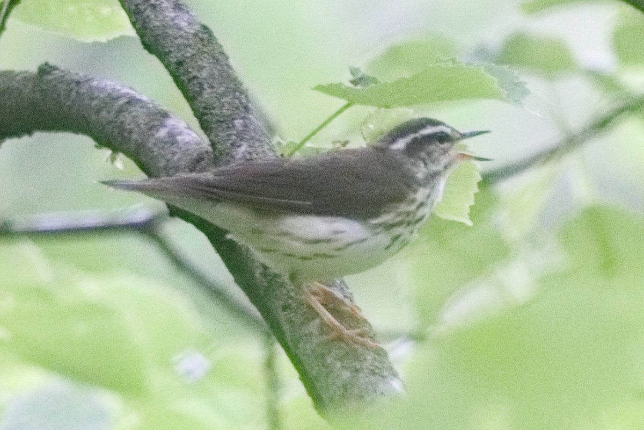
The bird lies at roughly 20.0 in from the camera.
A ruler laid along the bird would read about 6.2 in.
